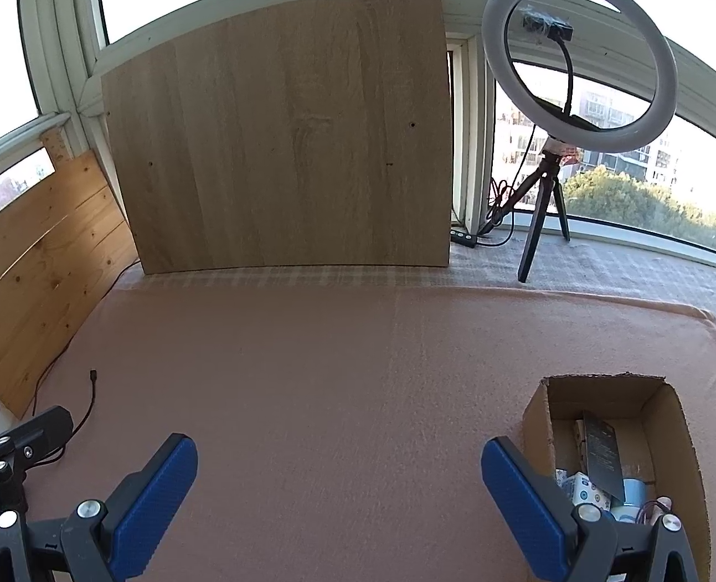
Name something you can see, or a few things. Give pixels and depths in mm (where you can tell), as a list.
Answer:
- dark flat packet [605,454]: 225 mm
- cardboard box [680,426]

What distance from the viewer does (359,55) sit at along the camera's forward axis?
37.1cm

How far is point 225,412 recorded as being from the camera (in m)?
0.33

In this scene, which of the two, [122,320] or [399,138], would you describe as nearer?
[399,138]

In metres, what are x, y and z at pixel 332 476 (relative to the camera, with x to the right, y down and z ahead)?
(-0.021, 0.163, 0.270)

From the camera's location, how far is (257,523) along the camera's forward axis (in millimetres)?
235

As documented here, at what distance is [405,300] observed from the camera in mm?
446

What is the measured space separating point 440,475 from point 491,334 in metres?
0.19

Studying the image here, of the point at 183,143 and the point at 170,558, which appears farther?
the point at 183,143

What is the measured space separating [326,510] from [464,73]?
578 millimetres

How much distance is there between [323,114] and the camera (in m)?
0.42

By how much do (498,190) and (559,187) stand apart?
0.10 metres

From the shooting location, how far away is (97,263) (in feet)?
1.74

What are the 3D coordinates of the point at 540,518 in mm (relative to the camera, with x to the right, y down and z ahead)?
(45, 52, 60)

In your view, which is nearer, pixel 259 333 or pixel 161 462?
pixel 161 462

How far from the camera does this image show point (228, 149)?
1.483 ft

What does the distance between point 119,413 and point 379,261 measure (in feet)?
1.38

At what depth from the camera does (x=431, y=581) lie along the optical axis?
0.19 m
